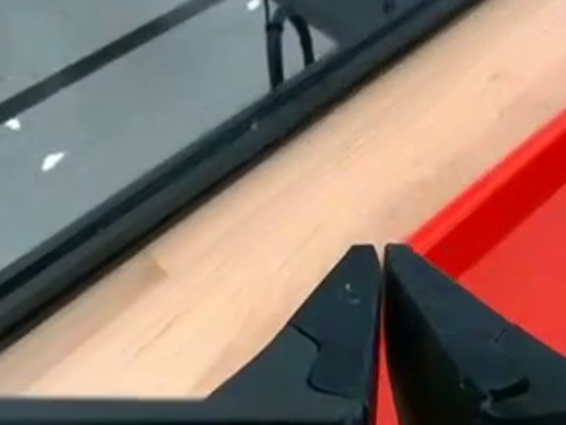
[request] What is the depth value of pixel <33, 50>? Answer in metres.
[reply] 1.747
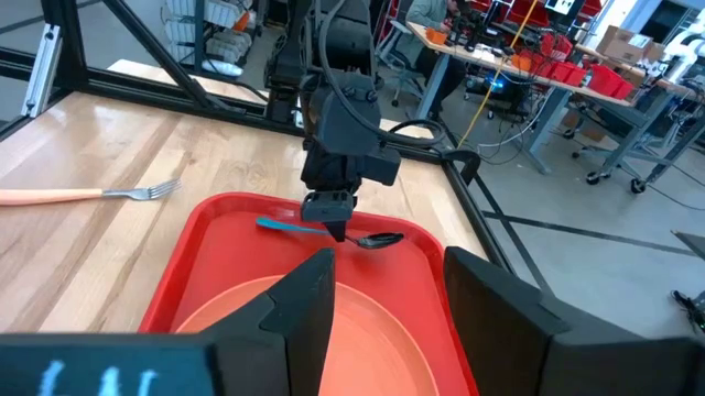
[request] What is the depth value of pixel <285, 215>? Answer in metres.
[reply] 0.521
